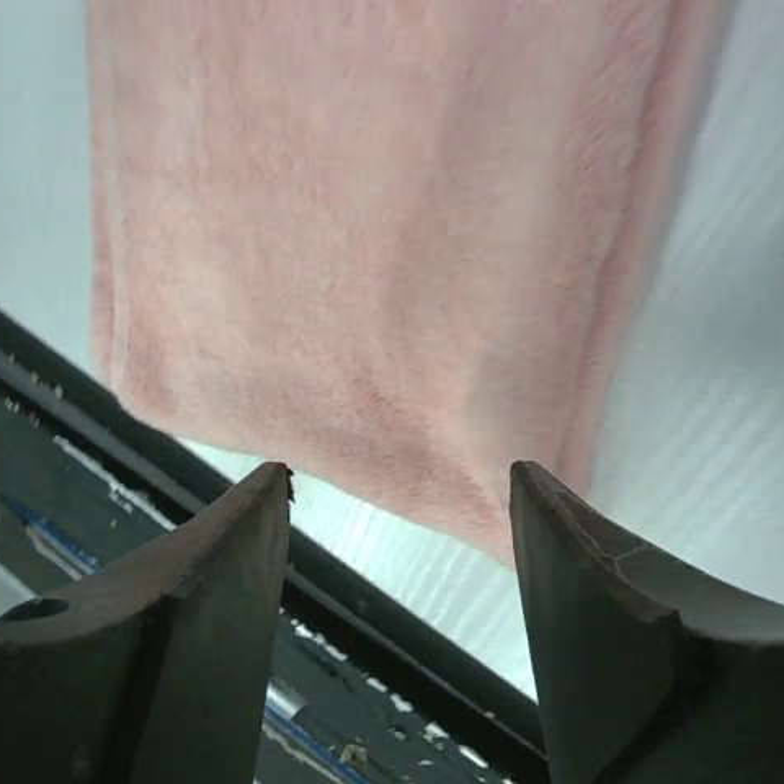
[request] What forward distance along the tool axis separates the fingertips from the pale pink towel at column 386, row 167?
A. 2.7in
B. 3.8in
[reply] B
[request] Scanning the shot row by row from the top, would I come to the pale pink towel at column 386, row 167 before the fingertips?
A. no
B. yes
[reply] B
